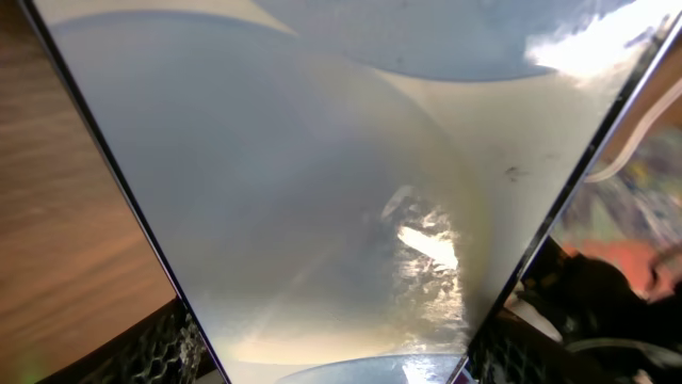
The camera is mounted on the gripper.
(1) Could you tell me how far apart the spot at pixel (x=32, y=169) and the spot at pixel (x=81, y=184) really are? [mm]
Solution: About 13mm.
(2) Given the spot at pixel (x=81, y=184) and the spot at pixel (x=649, y=358), return the one closer to the camera.
Solution: The spot at pixel (x=81, y=184).
(3) camera distance: the spot at pixel (x=180, y=121) less than the spot at pixel (x=32, y=169)? (yes/no)
Solution: Yes.
(4) Tell me the distance between the camera and the spot at pixel (x=288, y=249). [mm]
Solution: About 72mm.
(5) How far does the spot at pixel (x=304, y=221) lie from the point of view of this shot? [mm]
Solution: About 68mm.
(6) If I'm looking through this camera, how far away is the spot at pixel (x=92, y=273)? [mm]
Solution: About 146mm.
